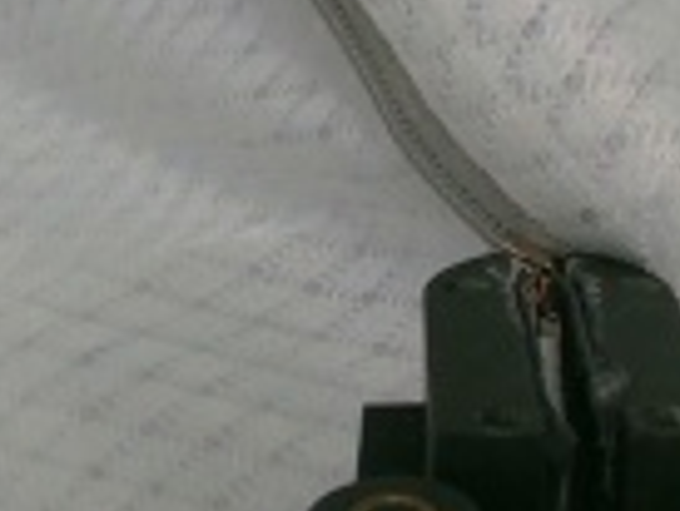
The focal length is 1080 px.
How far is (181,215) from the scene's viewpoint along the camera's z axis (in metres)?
0.14

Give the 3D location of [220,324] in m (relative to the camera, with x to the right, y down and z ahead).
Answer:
(-0.014, 0.009, 0.133)

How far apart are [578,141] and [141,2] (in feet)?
0.26

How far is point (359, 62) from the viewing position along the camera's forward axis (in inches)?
4.66

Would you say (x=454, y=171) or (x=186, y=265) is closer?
(x=454, y=171)

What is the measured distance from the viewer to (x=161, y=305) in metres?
0.14

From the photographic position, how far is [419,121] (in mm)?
113

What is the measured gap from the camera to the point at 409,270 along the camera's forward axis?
125mm

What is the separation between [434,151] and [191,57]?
0.05m

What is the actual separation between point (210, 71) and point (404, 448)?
3.00 inches

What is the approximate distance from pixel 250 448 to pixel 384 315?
0.02 m

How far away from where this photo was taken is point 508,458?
74 mm

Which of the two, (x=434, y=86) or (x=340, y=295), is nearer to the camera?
(x=434, y=86)

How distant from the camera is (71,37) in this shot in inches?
6.50

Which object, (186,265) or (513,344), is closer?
(513,344)

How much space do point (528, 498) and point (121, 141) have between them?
0.10 metres

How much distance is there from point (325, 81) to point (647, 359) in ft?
0.21

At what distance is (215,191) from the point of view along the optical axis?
0.469 feet

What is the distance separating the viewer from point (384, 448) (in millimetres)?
84

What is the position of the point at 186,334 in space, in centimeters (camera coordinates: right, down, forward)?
(-1.8, 1.0, 13.5)

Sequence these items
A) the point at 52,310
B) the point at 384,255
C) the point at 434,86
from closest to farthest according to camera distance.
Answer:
the point at 434,86
the point at 384,255
the point at 52,310

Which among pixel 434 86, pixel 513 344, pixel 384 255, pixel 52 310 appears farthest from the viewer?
pixel 52 310

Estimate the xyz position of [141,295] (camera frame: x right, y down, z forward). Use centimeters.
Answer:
(-2.5, 0.5, 14.1)
